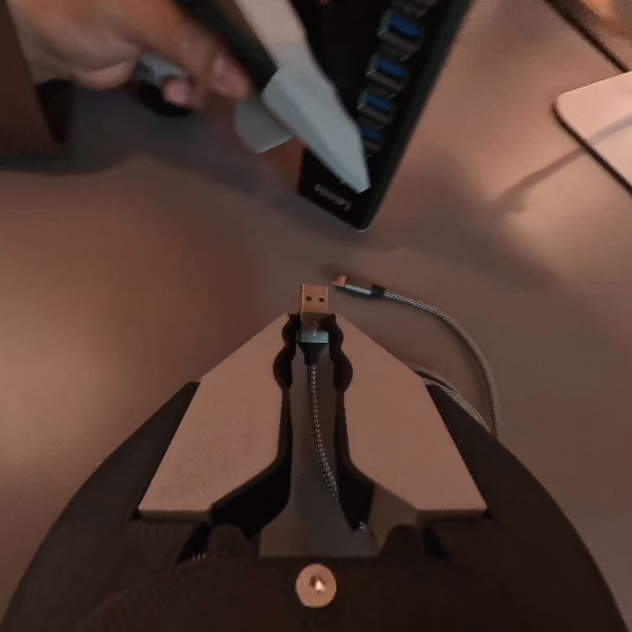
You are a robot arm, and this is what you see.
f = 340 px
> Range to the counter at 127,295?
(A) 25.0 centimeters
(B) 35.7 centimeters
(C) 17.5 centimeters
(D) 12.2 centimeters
(C)
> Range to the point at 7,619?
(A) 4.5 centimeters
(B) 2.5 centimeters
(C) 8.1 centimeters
(A)
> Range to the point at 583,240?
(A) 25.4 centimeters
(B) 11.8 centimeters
(A)
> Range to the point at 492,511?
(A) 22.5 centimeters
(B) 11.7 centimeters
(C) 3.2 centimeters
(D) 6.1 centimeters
(D)
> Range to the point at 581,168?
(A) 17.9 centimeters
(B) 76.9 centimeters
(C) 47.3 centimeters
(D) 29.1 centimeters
(D)
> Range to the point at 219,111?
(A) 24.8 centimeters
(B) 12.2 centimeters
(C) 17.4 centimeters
(A)
